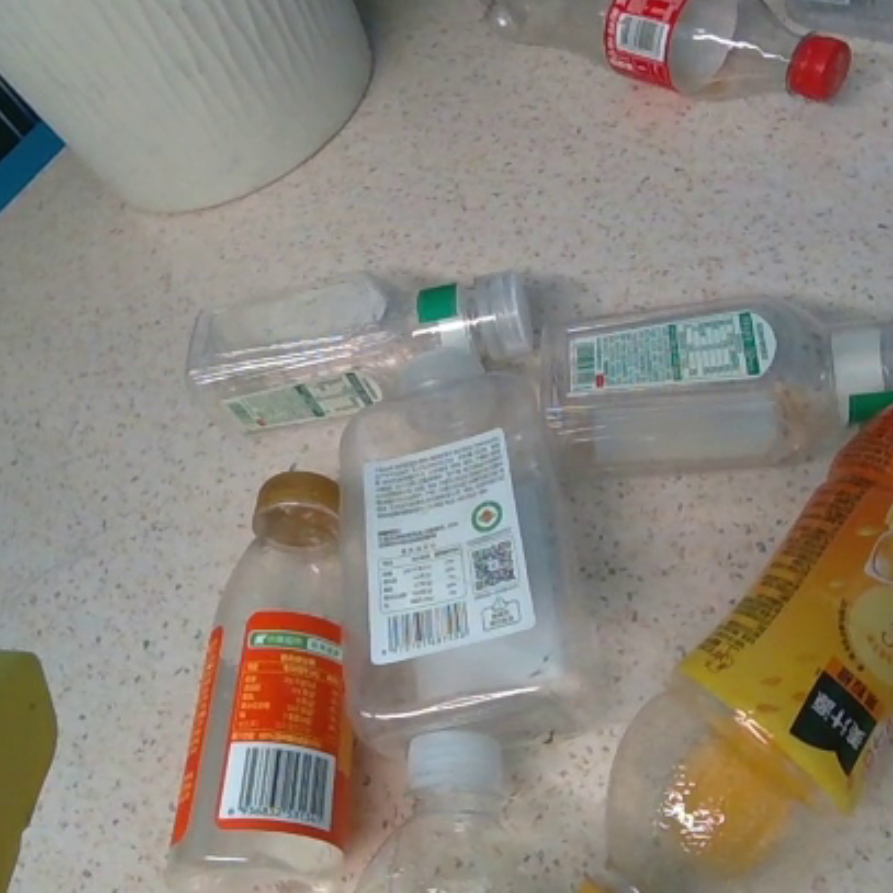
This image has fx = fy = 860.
Question: What is the true 3D distance from the orange-label bottle at (x=288, y=762) to the juice bottle at (x=766, y=727)? In inches, please. A rough figure will do.
Answer: Looks like 6 inches.

Question: I want to know how far the juice bottle at (x=766, y=727) is from the camera. In inches, please. A rough figure will do.
Answer: Roughly 9 inches.

Question: Please, the length of the orange-label bottle at (x=288, y=762)? In inches, please. A rough figure will do.
Answer: Roughly 3 inches.

